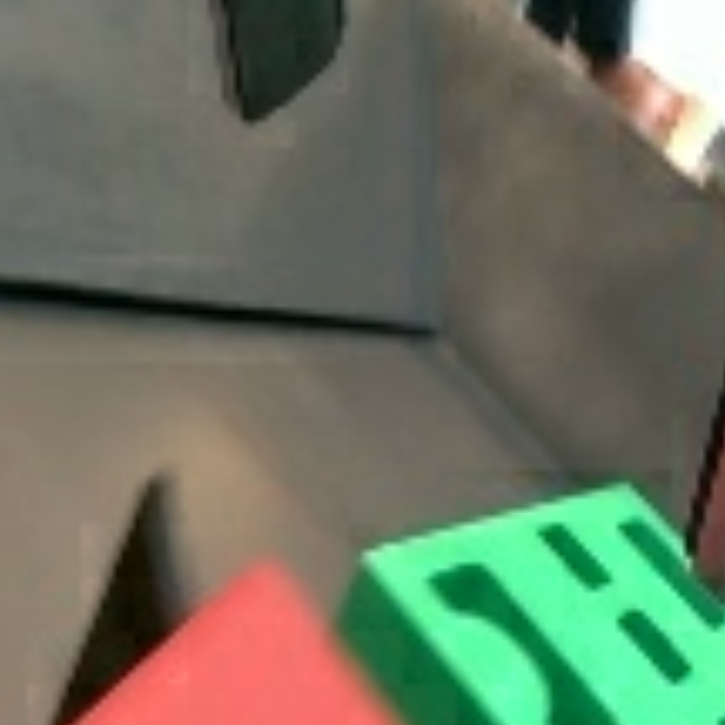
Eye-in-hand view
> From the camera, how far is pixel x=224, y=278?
49.6 cm.
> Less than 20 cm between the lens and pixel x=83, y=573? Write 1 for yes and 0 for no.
0
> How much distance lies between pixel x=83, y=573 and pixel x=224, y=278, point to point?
19.7 cm.
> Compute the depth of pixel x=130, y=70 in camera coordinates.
46.5 cm.
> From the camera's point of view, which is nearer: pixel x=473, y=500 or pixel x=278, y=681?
Pixel x=278, y=681.
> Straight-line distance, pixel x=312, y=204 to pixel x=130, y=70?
12.6 cm.
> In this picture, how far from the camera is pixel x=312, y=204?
56.3 cm.
